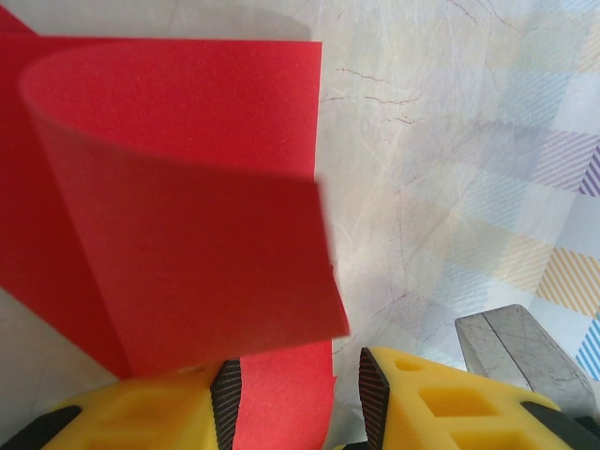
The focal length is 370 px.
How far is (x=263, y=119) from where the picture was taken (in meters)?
0.075

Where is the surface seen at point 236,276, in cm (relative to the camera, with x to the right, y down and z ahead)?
(-1.3, 1.1, 8.3)

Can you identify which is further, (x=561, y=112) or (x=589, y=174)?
(x=589, y=174)

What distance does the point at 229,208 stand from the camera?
76 mm

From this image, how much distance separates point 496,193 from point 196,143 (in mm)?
205

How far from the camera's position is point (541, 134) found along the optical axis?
249mm

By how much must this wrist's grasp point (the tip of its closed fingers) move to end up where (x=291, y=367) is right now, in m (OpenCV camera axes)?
(-0.002, 0.007, 0.018)

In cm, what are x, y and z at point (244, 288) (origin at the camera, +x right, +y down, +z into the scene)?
(-1.2, 1.4, 8.6)

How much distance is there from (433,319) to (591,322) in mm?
480

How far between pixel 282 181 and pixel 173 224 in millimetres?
27

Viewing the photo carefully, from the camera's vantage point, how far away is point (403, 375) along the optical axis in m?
0.072

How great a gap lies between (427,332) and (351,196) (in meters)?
0.138

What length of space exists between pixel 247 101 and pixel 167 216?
0.087 ft

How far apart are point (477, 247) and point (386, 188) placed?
135 mm

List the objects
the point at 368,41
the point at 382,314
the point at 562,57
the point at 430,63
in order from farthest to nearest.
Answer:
the point at 562,57, the point at 382,314, the point at 430,63, the point at 368,41

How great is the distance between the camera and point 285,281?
0.096 m

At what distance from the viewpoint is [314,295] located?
10.9 cm

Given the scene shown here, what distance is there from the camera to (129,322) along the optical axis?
0.069 meters

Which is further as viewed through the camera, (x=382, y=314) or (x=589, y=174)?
(x=589, y=174)

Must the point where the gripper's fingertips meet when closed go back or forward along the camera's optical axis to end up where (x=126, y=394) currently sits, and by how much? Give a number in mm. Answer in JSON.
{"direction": "back", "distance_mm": 26}

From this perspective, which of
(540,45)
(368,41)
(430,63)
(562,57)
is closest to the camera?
(368,41)

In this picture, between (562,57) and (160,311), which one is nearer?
(160,311)

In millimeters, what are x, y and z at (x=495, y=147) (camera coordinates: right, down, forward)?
(103, -41, 188)

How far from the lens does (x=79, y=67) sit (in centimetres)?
5.0

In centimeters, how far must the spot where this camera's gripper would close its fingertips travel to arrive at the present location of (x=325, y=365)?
3.9

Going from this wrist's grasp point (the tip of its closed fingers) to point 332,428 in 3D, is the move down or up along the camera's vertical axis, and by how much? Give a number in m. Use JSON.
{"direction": "down", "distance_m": 0.052}

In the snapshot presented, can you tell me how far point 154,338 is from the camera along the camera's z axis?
73mm
